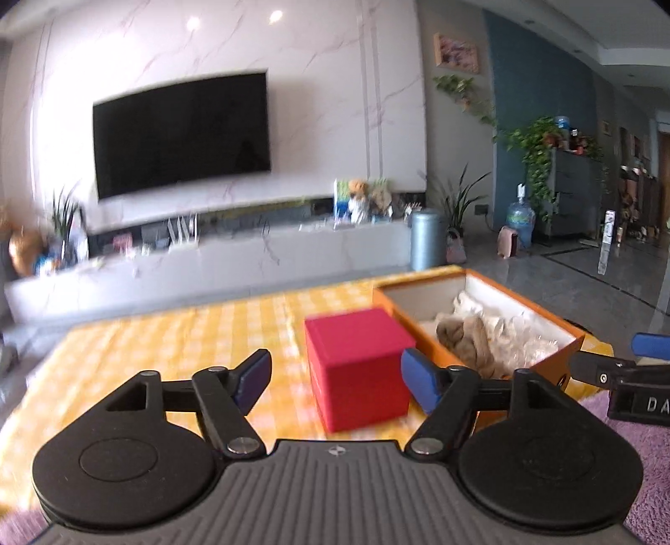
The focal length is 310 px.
[request] Tell me how far into the scene the red box at (x=356, y=369) sits, measured from the camera. Report lengths in meters.
[reply] 0.30 metres
[request] Report the depth value at the point at (x=478, y=128). Report lengths in meters.
[reply] 2.24 metres
[request] What's the z-distance of the orange box at (x=441, y=351) from the camera (meters)?
[reply] 0.32 metres
[request] I'd like to know the distance between the point at (x=144, y=189) and the red box at (x=356, y=369). Report lengths in meters.
[reply] 1.94 metres
